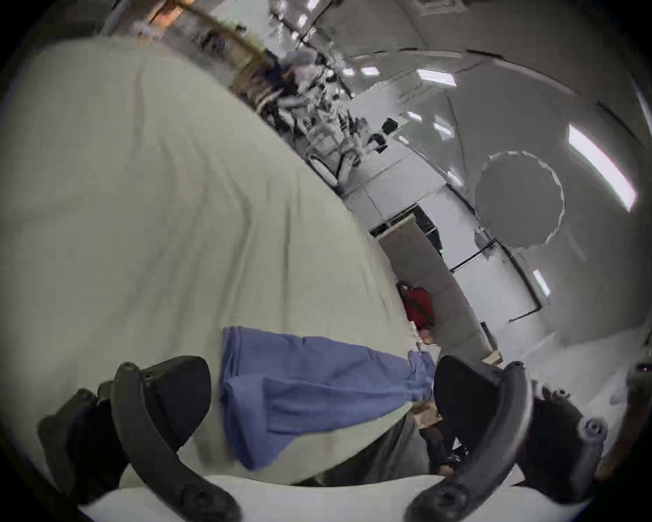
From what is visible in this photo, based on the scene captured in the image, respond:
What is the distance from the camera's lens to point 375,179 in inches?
134.98

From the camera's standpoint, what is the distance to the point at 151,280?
0.131m

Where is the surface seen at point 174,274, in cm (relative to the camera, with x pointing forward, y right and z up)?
(15.7, -14.8, -1.4)

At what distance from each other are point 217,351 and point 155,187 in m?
0.207

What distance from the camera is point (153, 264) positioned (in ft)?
0.460

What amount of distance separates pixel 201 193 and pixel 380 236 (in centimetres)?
148.3

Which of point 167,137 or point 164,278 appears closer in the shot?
point 164,278

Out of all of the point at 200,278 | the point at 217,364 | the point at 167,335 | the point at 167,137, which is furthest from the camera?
the point at 167,137

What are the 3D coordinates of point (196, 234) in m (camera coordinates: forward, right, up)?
(0.208, -0.158, 0.033)

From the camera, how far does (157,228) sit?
159 millimetres

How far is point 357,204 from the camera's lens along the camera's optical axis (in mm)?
3405

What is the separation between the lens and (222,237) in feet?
0.807

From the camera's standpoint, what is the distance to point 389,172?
131.49 inches

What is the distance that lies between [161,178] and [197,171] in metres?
0.084

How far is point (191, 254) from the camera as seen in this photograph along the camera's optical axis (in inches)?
7.38

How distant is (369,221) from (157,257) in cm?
316.3

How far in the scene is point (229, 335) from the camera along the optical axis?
0.580 ft

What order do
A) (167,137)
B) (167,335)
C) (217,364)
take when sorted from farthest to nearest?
(167,137), (217,364), (167,335)

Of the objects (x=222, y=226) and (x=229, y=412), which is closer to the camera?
(x=229, y=412)

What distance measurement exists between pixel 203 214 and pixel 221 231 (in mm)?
37

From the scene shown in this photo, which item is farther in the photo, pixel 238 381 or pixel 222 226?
pixel 222 226

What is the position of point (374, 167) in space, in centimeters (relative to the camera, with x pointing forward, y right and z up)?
(359.0, 95.5, 185.6)

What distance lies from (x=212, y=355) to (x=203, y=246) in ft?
0.418
